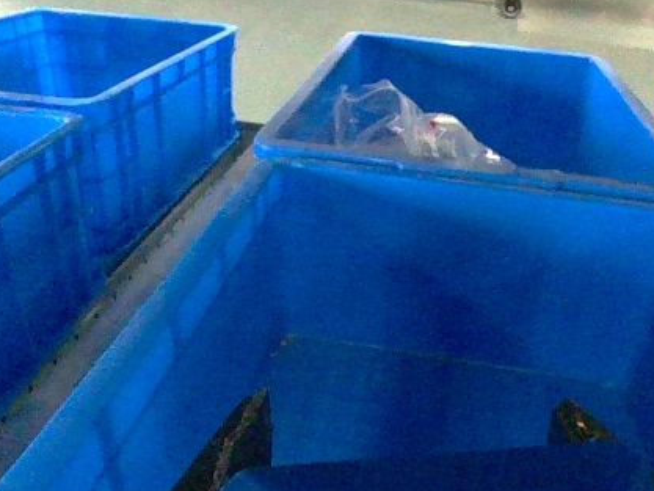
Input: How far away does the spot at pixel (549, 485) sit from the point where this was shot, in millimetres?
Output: 64 mm.
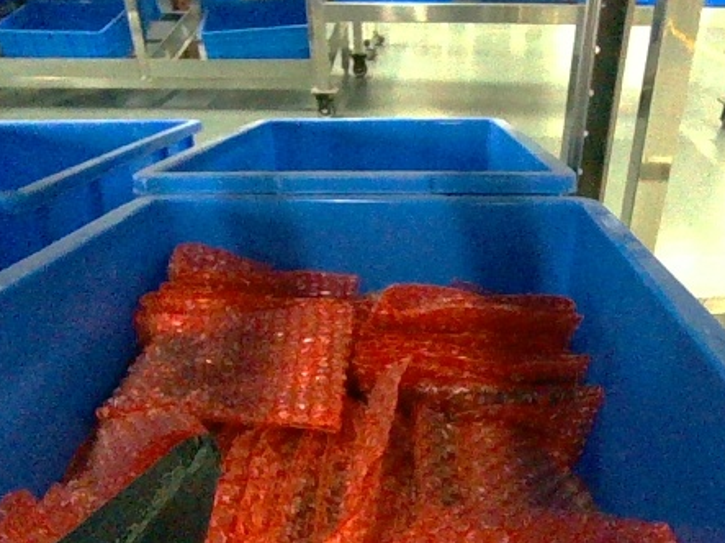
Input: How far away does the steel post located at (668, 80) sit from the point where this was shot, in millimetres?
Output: 701 mm.
